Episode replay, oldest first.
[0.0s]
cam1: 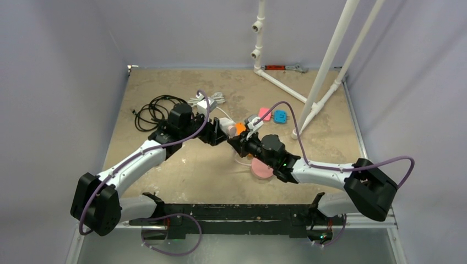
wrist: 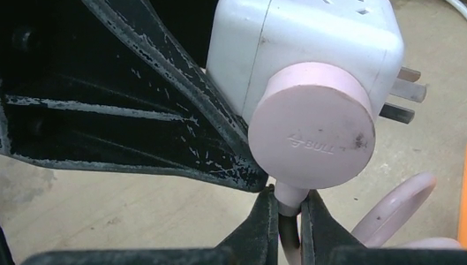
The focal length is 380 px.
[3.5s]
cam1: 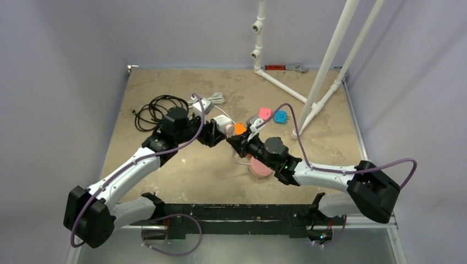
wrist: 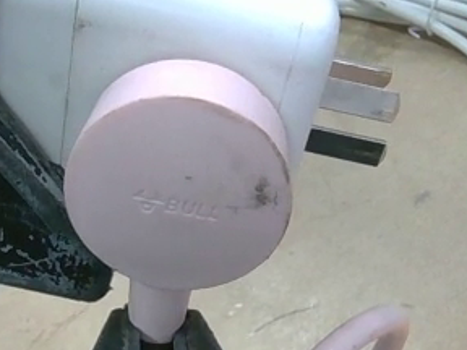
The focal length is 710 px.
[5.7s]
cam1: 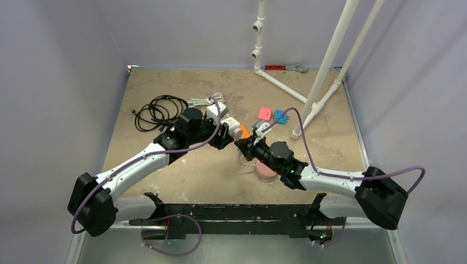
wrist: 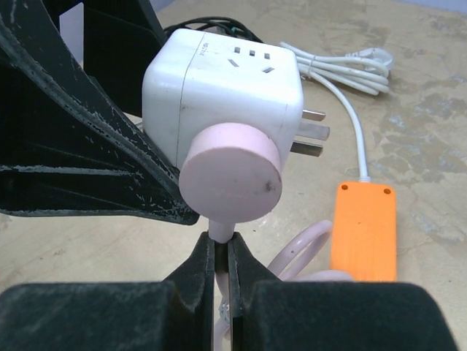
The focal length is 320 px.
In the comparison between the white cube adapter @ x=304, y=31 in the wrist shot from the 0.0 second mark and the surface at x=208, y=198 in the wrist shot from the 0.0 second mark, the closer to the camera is the white cube adapter @ x=304, y=31 in the wrist shot from the 0.0 second mark.
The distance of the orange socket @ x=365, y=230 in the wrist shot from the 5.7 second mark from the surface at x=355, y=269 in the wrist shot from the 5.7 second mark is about 3.6 centimeters.
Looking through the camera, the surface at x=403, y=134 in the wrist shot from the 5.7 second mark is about 35.5 centimeters away.
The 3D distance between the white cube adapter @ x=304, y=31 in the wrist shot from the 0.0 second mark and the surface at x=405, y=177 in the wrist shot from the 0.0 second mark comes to 21.7 centimeters.
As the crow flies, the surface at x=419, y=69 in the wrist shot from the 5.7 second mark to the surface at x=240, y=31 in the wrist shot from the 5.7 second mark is 27.5 centimeters.
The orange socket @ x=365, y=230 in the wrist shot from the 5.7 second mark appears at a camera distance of 26.6 centimeters.
